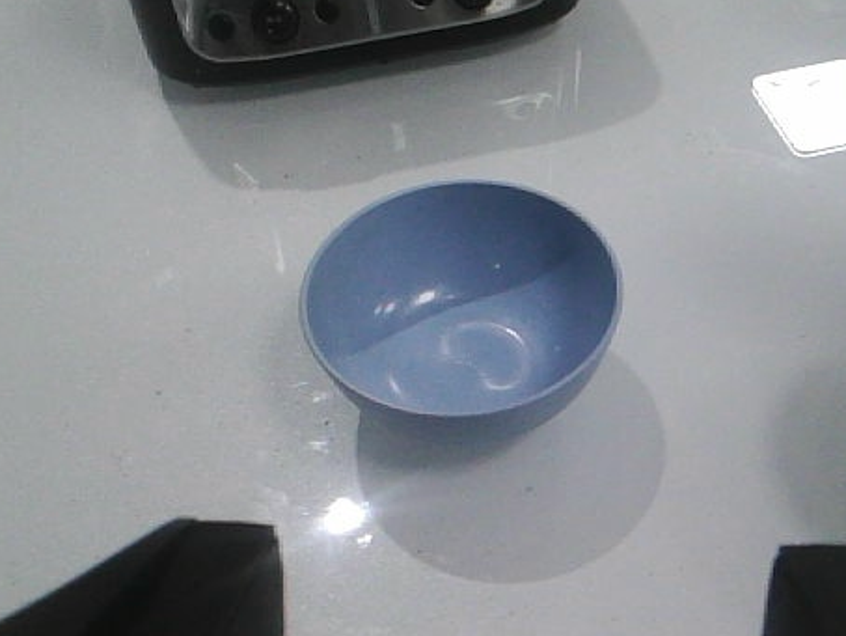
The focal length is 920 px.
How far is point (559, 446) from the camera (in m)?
0.40
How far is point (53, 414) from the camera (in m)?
0.42
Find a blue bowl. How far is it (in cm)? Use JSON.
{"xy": [459, 306], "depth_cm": 44.2}
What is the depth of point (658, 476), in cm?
39.0
